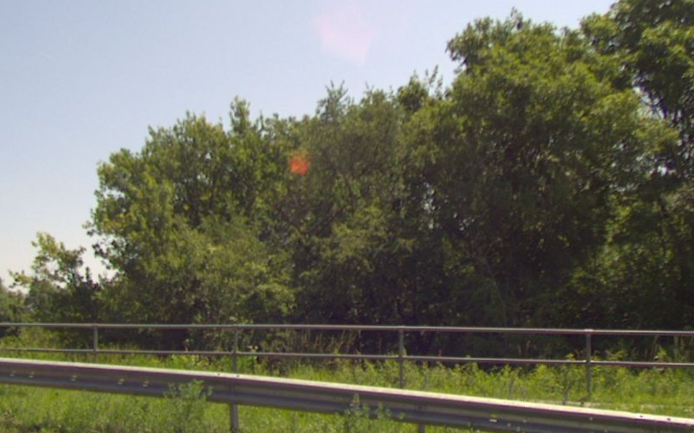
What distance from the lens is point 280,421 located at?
9201 mm

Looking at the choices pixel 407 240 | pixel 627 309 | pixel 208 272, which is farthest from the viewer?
pixel 208 272

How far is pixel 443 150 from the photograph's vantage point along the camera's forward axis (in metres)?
25.2

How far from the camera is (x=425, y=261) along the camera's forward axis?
23.7 m

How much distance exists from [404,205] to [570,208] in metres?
7.16

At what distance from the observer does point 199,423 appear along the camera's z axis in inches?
318

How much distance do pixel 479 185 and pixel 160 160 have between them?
53.4 ft

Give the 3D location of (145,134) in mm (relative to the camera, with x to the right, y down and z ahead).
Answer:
(-8625, -3437, 36228)

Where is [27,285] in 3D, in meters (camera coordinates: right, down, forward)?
(-11.78, 2.40, 30.29)

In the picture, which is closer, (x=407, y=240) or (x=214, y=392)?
(x=214, y=392)

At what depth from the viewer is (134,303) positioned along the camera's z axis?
2480 cm

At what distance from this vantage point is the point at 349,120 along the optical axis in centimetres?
2952

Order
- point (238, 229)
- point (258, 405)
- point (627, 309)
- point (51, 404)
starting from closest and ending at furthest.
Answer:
point (258, 405), point (51, 404), point (627, 309), point (238, 229)

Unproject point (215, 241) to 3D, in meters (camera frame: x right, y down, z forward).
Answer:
(-4.61, 0.85, 29.61)

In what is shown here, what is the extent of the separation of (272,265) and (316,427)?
19.6 metres

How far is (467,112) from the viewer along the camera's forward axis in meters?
23.6

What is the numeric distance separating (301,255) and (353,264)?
15.1 feet

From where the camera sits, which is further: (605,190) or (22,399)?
(605,190)

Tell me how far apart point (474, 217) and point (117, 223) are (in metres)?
13.4

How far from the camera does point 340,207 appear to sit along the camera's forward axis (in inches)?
986

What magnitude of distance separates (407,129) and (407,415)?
873 inches

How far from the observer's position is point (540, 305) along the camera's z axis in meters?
23.4

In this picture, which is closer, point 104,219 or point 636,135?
point 636,135
